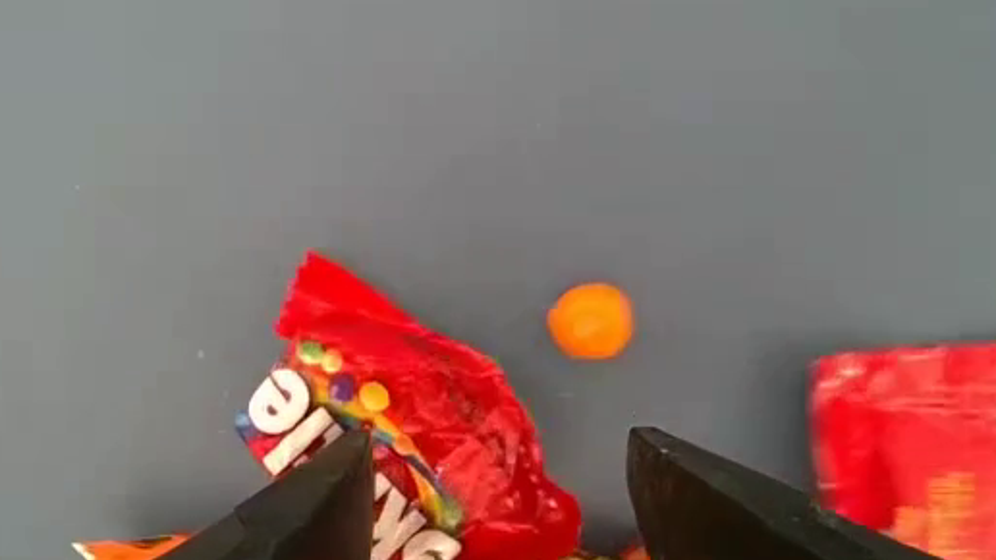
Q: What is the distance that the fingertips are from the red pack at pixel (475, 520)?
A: Roughly 0.013 m
